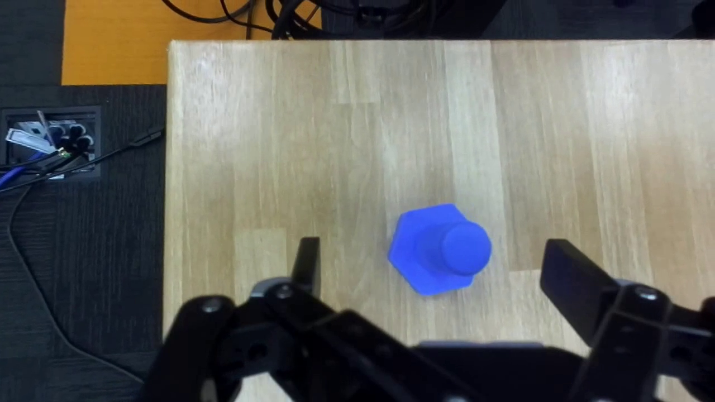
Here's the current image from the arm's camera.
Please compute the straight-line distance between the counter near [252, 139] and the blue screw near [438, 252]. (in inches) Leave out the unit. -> 4.8
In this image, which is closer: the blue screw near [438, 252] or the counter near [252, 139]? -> blue screw
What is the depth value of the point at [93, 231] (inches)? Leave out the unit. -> 38.9
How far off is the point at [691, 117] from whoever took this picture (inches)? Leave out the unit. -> 9.8
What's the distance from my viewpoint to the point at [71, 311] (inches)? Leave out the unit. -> 37.8
